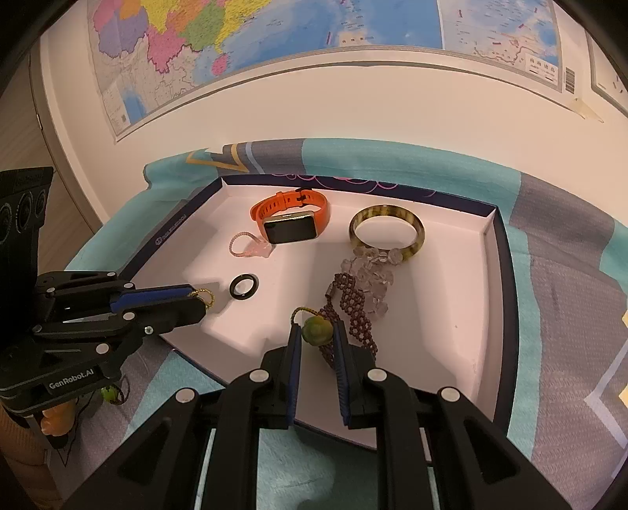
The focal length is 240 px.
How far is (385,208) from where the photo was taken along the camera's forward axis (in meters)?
0.202

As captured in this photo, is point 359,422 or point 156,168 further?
point 156,168

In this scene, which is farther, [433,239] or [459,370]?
[433,239]

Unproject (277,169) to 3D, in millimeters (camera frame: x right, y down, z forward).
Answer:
(-51, -136, 300)

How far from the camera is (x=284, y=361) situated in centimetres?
8.9

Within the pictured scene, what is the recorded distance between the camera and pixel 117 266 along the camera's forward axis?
235 mm

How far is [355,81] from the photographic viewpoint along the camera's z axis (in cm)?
19.5

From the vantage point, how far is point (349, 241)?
0.629 ft

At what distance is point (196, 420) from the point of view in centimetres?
6.0

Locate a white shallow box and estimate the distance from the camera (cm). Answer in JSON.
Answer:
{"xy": [451, 314], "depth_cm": 13.6}

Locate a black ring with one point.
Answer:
[244,286]

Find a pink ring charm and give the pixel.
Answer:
[249, 247]

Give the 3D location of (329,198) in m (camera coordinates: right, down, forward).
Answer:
(0.013, -0.069, 0.222)

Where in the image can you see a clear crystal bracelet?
(369,271)

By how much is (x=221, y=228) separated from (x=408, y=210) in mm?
184

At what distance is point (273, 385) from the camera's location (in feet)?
0.257

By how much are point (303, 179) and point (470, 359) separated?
0.207m

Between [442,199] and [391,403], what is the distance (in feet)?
0.560

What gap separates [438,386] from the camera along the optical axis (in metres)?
0.110

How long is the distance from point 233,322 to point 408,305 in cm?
11.9

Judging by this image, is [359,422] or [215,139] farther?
[215,139]

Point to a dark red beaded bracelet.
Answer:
(353, 302)

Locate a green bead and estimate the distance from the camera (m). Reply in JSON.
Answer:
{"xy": [316, 330], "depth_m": 0.123}
